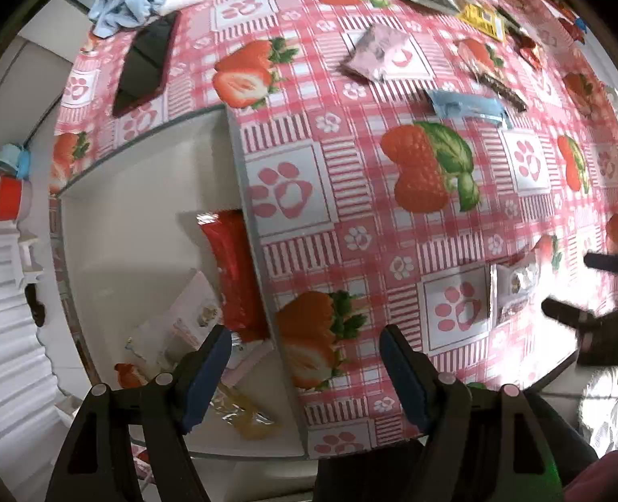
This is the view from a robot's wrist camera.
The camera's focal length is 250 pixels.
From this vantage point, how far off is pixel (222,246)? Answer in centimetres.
Pixel (222,246) sits about 16.0 centimetres away.
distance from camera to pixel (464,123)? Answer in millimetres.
Pixel (464,123) sits about 173 millimetres away.
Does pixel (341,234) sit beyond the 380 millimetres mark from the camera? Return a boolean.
false
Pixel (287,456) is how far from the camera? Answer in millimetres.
Pixel (287,456) sits about 161 millimetres away.
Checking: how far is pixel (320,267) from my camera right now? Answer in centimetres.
Roughly 18.6 centimetres from the viewpoint.
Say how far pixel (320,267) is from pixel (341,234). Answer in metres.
Approximately 0.030 metres.
